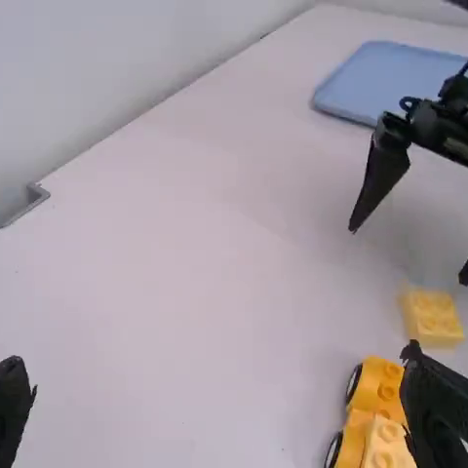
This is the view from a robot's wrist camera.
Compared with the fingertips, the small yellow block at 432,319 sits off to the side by 16 centimeters right.
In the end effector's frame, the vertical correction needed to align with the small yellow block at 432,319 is 11 centimeters down.
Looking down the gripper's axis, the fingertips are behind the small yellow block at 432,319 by 16 centimeters.
